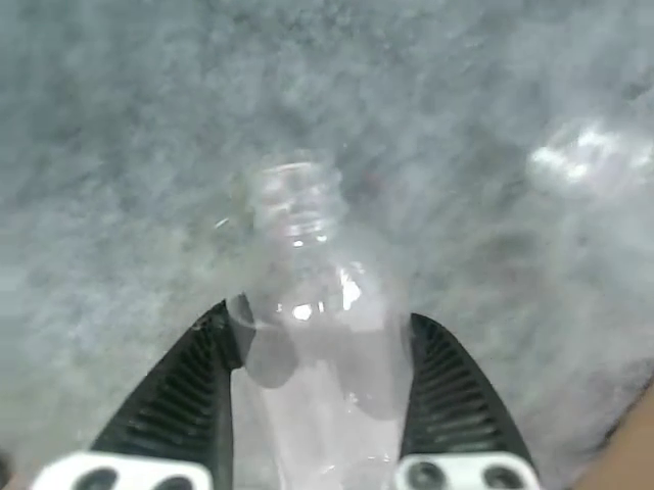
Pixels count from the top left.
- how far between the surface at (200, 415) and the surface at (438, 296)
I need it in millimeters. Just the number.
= 72
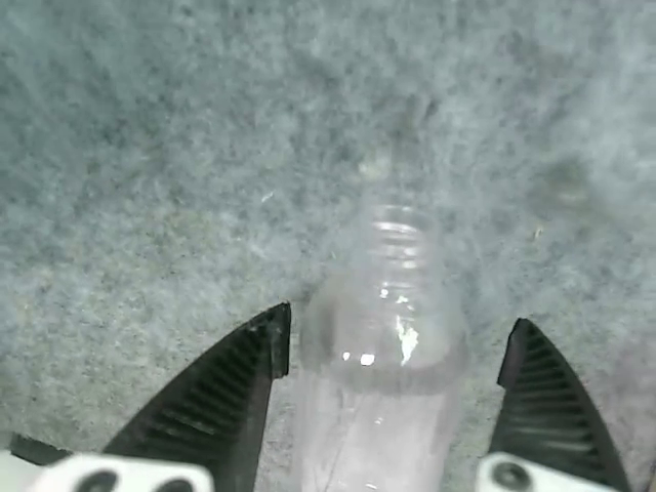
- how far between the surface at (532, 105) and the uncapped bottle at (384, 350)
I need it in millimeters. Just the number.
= 74
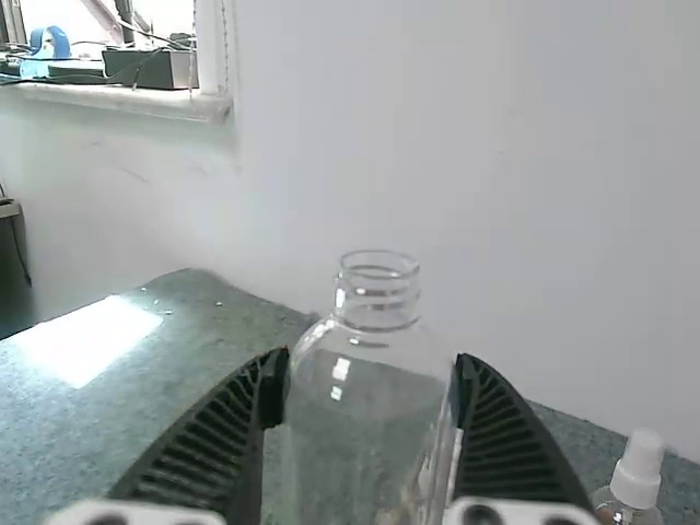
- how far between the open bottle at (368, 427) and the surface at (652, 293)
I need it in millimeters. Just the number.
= 457
